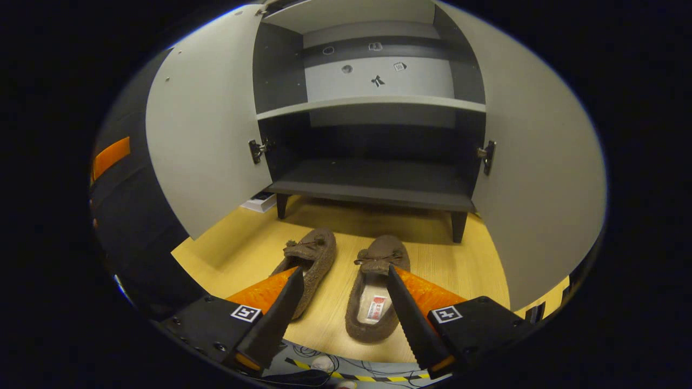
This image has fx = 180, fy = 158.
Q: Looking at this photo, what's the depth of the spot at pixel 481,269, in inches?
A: 9.4 inches.
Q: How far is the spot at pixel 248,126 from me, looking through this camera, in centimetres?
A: 30.7 centimetres.
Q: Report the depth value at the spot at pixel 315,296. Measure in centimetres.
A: 24.2 centimetres.
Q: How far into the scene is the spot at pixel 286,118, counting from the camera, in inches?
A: 16.4 inches.
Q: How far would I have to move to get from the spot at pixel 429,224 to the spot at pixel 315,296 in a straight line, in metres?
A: 0.314 metres.
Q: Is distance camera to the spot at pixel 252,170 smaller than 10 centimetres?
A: No.
